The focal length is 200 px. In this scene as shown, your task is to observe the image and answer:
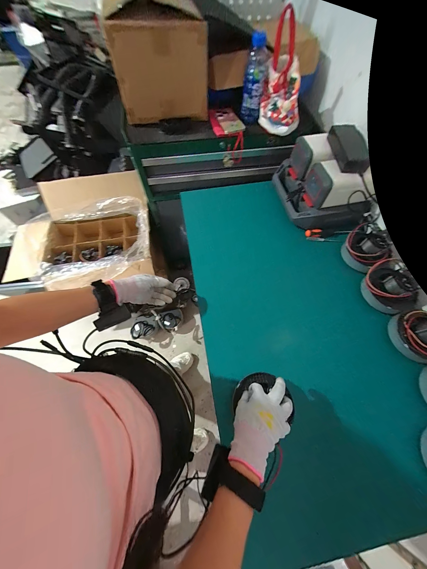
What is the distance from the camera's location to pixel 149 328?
48.34 inches

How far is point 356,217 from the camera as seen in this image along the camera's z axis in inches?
25.65

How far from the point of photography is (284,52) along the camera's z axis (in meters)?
0.66

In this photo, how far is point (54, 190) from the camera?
3.622 ft

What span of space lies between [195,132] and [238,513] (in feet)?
3.15

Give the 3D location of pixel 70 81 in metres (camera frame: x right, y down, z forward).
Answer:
(-0.784, -1.111, 1.149)

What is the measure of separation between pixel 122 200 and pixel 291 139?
35.72 inches

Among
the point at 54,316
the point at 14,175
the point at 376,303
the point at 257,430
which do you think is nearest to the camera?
the point at 257,430

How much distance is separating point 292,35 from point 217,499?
1125mm

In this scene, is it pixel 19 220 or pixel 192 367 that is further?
pixel 19 220

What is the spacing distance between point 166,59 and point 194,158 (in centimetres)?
26.3

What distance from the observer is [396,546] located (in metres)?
0.71

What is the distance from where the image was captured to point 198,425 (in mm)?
1062

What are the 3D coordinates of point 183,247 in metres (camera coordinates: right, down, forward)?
(-0.190, -0.232, 1.306)

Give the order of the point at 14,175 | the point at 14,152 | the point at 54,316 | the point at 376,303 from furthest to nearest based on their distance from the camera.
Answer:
the point at 14,152, the point at 14,175, the point at 376,303, the point at 54,316

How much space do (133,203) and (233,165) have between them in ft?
2.16

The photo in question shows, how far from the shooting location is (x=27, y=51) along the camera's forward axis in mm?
1493

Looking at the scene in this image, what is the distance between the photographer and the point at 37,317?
0.34 meters

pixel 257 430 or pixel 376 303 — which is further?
pixel 376 303

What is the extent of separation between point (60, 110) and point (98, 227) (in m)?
0.70

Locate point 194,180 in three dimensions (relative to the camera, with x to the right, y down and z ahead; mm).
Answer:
(-81, -434, 870)

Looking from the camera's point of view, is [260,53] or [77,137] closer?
[260,53]

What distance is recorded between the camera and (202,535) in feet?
0.80
